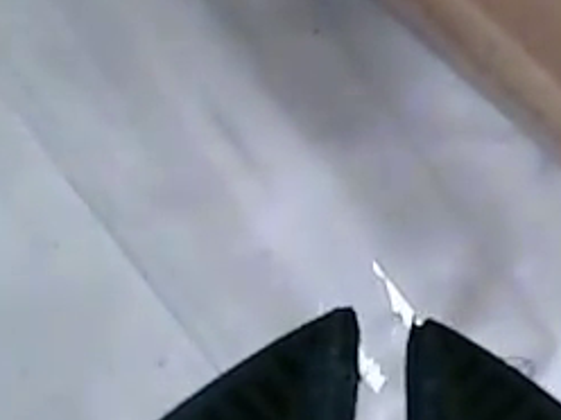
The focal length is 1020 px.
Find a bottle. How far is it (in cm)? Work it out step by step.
Location: (130, 1)
Endpoints: (75, 190), (316, 3)
Span in pixels = √((316 − 75)² + (190 − 3)²) = 305 px
Real span ≈ 5.0 cm
Depth = focal length × real span / span in pixels = 1020 × 5.0 / 305 = 16.7 cm
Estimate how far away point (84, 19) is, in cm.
16.5
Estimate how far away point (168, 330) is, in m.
0.17
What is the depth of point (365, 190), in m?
0.17
